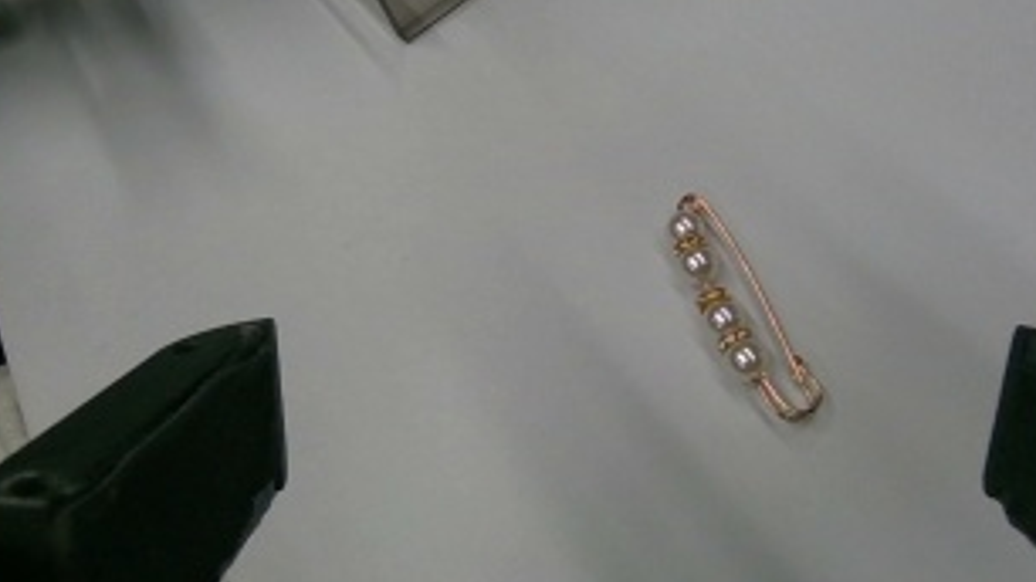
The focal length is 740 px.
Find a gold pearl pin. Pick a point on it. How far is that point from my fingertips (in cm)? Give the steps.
Where the fingertips would meet: pixel (615, 330), depth: about 11.2 cm
Gold pearl pin: pixel (695, 218), depth: about 21.9 cm
Ahead = object depth - fingertip depth = 21.9 - 11.2 = 10.7 cm
Right of the fingertips: about 3.2 cm
Down from the fingertips: about -2.7 cm
Straight-line distance = sqrt(ahead^2 + right^2 + down^2) = sqrt(10.7^2 + 3.2^2 + (-2.7)^2) = 11.5 cm
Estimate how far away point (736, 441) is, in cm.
18.9
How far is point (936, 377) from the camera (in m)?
0.186
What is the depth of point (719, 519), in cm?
18.1
